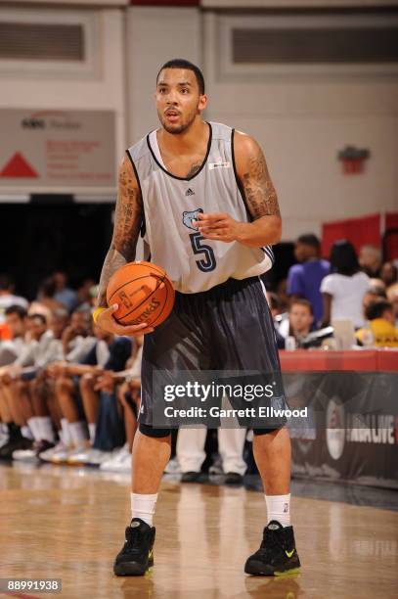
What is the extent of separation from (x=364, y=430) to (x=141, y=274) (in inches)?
206

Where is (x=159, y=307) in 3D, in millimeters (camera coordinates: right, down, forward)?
(-147, 31, 7024)

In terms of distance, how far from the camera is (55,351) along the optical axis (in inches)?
718

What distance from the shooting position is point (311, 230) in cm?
2558

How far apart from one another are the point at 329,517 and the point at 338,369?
2454 millimetres

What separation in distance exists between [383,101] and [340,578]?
19.4m

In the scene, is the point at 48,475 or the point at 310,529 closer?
the point at 310,529

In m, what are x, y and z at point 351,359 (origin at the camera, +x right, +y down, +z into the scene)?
(0.98, 0.39, 11.97)

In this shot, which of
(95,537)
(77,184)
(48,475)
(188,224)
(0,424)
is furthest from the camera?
(77,184)

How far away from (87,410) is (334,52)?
10.3 m

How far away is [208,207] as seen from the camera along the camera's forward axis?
7168 mm

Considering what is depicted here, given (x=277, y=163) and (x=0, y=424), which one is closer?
(x=0, y=424)

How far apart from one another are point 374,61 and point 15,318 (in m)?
7.93

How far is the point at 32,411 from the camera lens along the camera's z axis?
18.9 metres

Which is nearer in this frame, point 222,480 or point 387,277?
point 222,480

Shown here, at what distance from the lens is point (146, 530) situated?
23.5ft

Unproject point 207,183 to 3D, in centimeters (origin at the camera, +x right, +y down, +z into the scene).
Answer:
(3, -45, 717)

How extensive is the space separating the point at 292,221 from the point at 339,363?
13.5 m

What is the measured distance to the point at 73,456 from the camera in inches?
664

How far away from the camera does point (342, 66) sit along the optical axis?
25.8 metres

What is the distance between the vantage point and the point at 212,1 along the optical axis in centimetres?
2478

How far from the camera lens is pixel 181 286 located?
7279 mm

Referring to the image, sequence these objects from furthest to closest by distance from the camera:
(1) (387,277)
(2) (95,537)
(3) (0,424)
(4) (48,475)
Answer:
1. (3) (0,424)
2. (1) (387,277)
3. (4) (48,475)
4. (2) (95,537)
